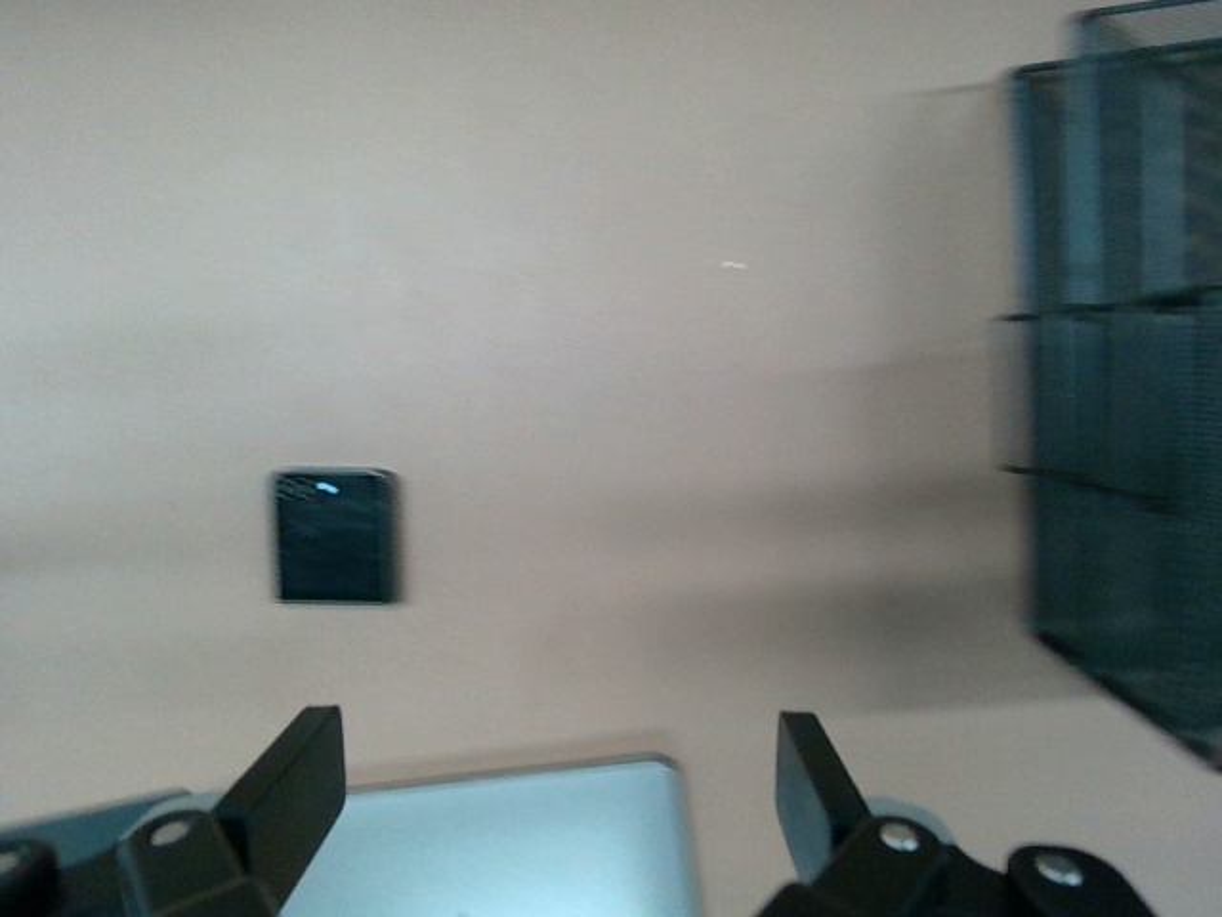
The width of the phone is 3 in.
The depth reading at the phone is 18 in.
